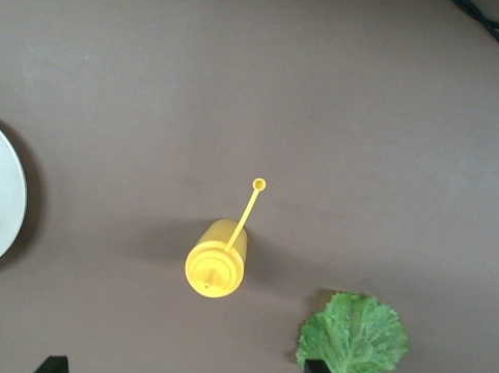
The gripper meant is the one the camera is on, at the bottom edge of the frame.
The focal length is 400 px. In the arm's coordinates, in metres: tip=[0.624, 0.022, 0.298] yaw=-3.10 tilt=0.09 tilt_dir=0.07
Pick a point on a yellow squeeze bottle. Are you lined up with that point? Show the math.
Yellow squeeze bottle: at (215, 262)
Where the gripper would land: (217, 277)
Error right in the image: about -0.002 m
Error up in the image: about 0.011 m
Image right, in the arm's axes = (cos(yaw), sin(yaw)) = (cos(-3.10), sin(-3.10)) = (-0.999, -0.042)
Image up, in the arm's axes = (-sin(yaw), cos(yaw)) = (0.042, -0.999)
Move = error right * image right + error up * image up = -0.002 * (-0.999, -0.042) + 0.011 * (0.042, -0.999) = (0.002, -0.011) m
Target = tip + move = (0.624, 0.022) + (0.002, -0.011) = (0.626, 0.011) m
Length of the move = sqrt(0.002^2 + (-0.011)^2) = 0.011 m
Lined up (within 0.02 m)? 0.011 < 0.02, so yes
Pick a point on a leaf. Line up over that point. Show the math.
Leaf: at (357, 335)
Where the gripper would land: (217, 277)
Error right in the image: about 0.144 m
Error up in the image: about -0.101 m
Image right, in the arm's axes = (cos(yaw), sin(yaw)) = (cos(-3.10), sin(-3.10)) = (-0.999, -0.042)
Image up, in the arm's axes = (-sin(yaw), cos(yaw)) = (0.042, -0.999)
Move = error right * image right + error up * image up = 0.144 * (-0.999, -0.042) + (-0.101) * (0.042, -0.999) = (-0.148, 0.095) m
Target = tip + move = (0.624, 0.022) + (-0.148, 0.095) = (0.476, 0.117) m
Length of the move = sqrt((-0.148)^2 + 0.095^2) = 0.176 m
Lined up before the move (within 0.02 m)? 0.176 >= 0.02, so no
